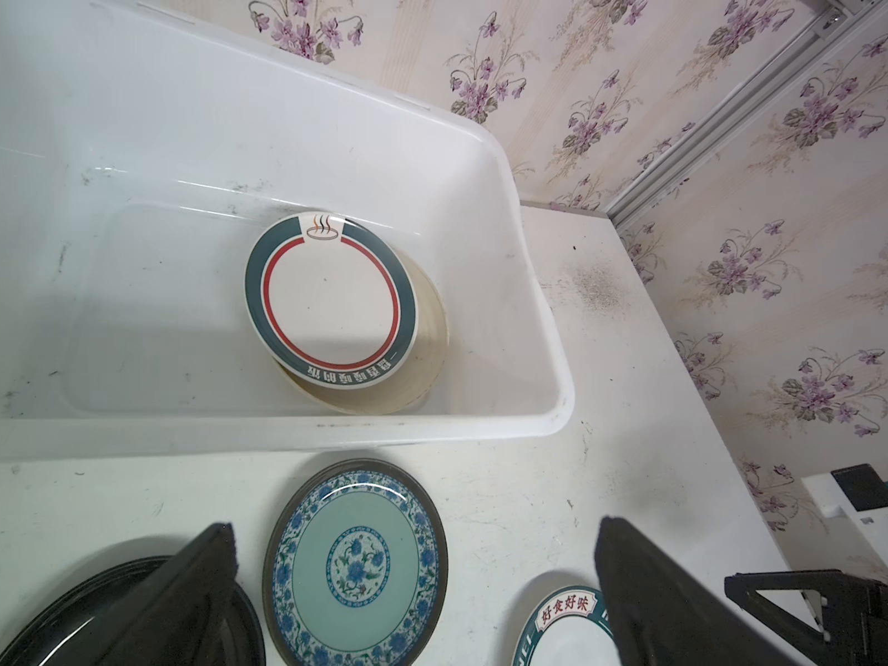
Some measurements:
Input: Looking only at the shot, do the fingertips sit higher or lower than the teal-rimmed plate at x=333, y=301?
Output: lower
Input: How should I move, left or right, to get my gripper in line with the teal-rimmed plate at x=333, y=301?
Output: left
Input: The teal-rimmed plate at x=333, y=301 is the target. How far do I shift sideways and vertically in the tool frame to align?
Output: left: 8.9 cm, down: 6.2 cm
